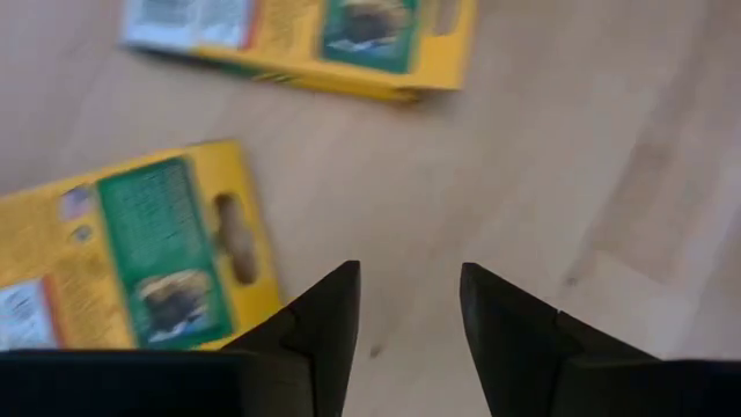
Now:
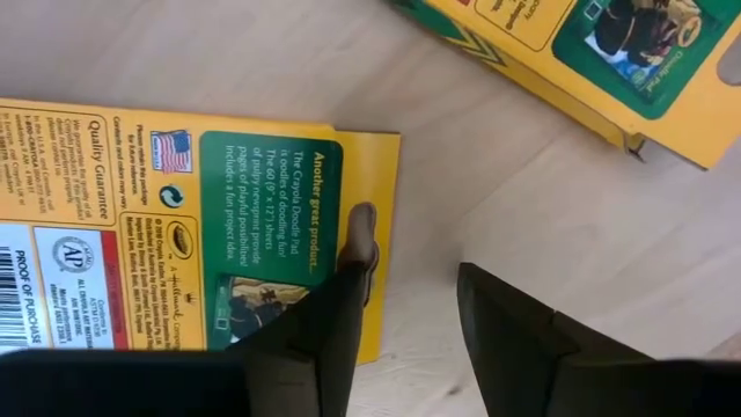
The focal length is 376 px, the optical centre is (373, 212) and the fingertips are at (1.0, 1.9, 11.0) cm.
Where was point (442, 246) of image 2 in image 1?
[313, 212]
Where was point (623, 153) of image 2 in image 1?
[413, 105]
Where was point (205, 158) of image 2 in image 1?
[99, 198]
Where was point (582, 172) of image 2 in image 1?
[394, 130]
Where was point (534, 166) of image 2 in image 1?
[358, 137]
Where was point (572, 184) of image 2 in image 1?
[392, 140]
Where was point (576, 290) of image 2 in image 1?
[438, 220]
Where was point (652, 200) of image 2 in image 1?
[456, 131]
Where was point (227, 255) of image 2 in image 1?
[132, 264]
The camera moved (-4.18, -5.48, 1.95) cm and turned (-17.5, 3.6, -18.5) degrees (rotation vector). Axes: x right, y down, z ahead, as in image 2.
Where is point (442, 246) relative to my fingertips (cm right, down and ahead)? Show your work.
In image 1: (313, 212)
Lens distortion: small
Without the rotation = (313, 212) rotated by (17.5, -3.6, 18.5) degrees = (307, 70)
Parallax in y = 70 − 246 = -176 px
Pixels from centre = 70 − 212 = -142 px
Depth = (focal length × move down − pixels from centre × move ahead) ÷ parallax = (376 × (-5.48) − (-142) × 1.95) ÷ (-176) = (-2060.48 − (-276.9)) ÷ (-176) = -1783.58 ÷ (-176) = 10.1 cm
Right of the camera = (x − centre x) × depth ÷ focal length = (442 − 373) × 10.1 ÷ 376 = 1.9 cm
Down from the camera = (y − centre y) × depth ÷ focal length = (246 − 212) × 10.1 ÷ 376 = 0.9 cm
Offset = (right, down, depth) − fingertips = (1.9, 0.9, 10.1) − (1.0, 1.9, 11.0) = (0.9, -1.0, -0.9) cm
Would the fingertips close on that exact spot? maybe
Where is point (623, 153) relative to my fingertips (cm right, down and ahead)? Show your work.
In image 1: (413, 105)
Lens distortion: small
Without the rotation = (413, 105) rotated by (17.5, -3.6, 18.5) degrees = (450, -14)
Parallax in x = 450 − 623 = -173 px
Pixels from centre = 450 − 373 = 77 px
Depth = (focal length × move right − pixels from centre × move ahead) ÷ parallax = (376 × (-4.18) − 77 × 1.95) ÷ (-173) = (-1571.68 − 150.15) ÷ (-173) = -1721.83 ÷ (-173) = 10.0 cm
Right of the camera = (x − centre x) × depth ÷ focal length = (623 − 373) × 10.0 ÷ 376 = 6.6 cm
Down from the camera = (y − centre y) × depth ÷ focal length = (153 − 212) × 10.0 ÷ 376 = -1.6 cm
Offset = (right, down, depth) − fingertips = (6.6, -1.6, 10.0) − (1.0, 1.9, 11.0) = (5.6, -3.5, -1.0) cm
Would the fingertips close on that exact spot? no
